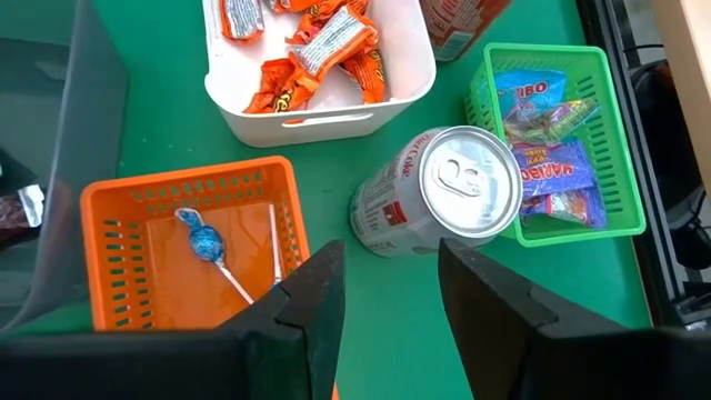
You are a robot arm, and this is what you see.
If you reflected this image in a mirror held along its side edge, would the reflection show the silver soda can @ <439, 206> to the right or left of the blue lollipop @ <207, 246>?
left
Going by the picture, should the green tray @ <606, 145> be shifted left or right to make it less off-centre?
left
